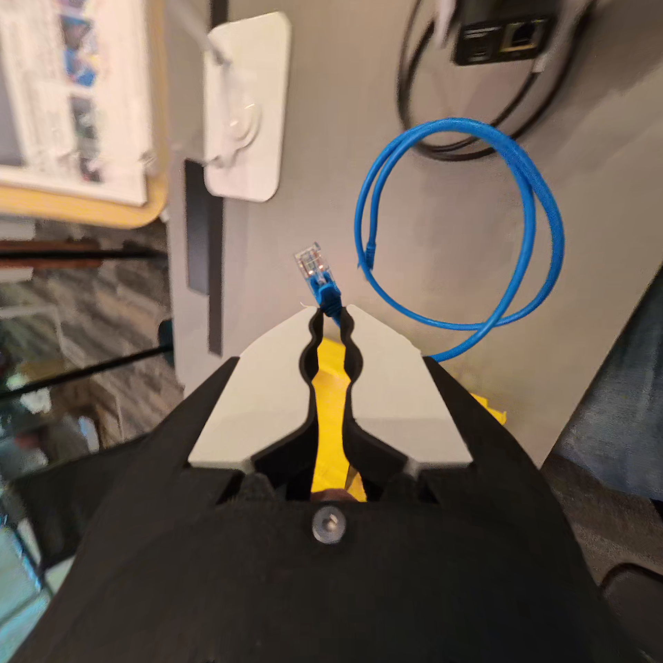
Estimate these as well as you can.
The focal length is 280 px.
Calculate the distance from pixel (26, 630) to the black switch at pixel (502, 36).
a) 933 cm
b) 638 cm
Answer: b) 638 cm
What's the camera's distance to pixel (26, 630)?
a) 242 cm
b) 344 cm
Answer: b) 344 cm
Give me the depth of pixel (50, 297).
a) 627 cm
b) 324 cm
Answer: b) 324 cm
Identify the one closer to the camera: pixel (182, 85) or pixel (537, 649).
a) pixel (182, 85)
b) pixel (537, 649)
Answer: b) pixel (537, 649)
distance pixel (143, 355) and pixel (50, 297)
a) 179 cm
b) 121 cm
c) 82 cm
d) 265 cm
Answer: d) 265 cm
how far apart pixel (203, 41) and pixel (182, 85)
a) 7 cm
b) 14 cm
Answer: b) 14 cm
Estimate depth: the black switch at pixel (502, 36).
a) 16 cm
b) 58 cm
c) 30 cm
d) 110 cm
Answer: a) 16 cm
